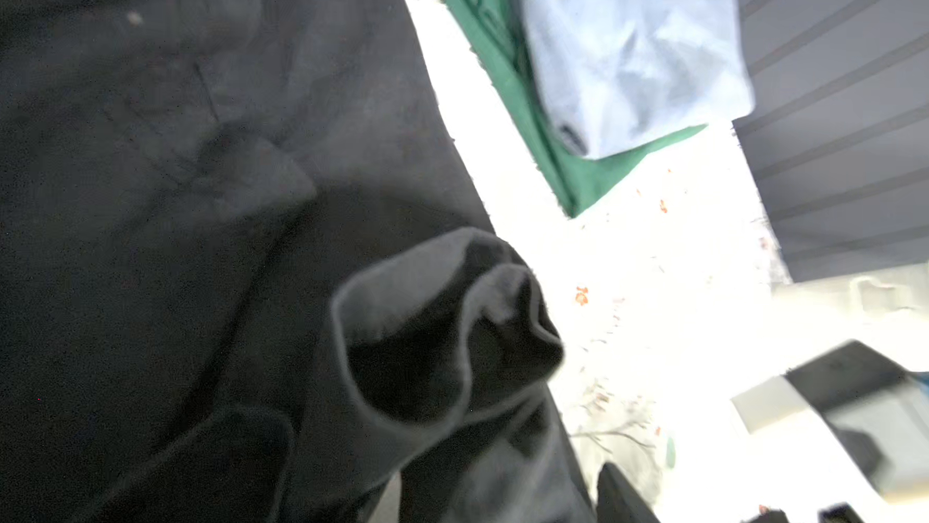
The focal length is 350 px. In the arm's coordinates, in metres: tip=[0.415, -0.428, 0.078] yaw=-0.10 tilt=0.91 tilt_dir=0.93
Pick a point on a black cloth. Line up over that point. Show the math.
Black cloth: pixel (230, 168)
Going straight down, the gripper lands at: (448, 469)
Offset right in the picture ≈ -0.072 m
Offset up in the picture ≈ 0.083 m
Picture right, in the arm's axes = (cos(yaw), sin(yaw)) = (cos(-0.10), sin(-0.10)) = (0.995, -0.100)
Picture up, in the arm's axes = (-sin(yaw), cos(yaw)) = (0.100, 0.995)
Move = offset right × picture right + offset up × picture up = -0.072 × (0.995, -0.100) + 0.083 × (0.100, 0.995) = (-0.063, 0.090) m
Target = tip + move = (0.415, -0.428) + (-0.063, 0.090) = (0.352, -0.338) m
Distance to move = √((-0.063)² + 0.090²) = 0.110 m
Lined up before the move (within 0.02 m)? 0.110 ≥ 0.02, so no
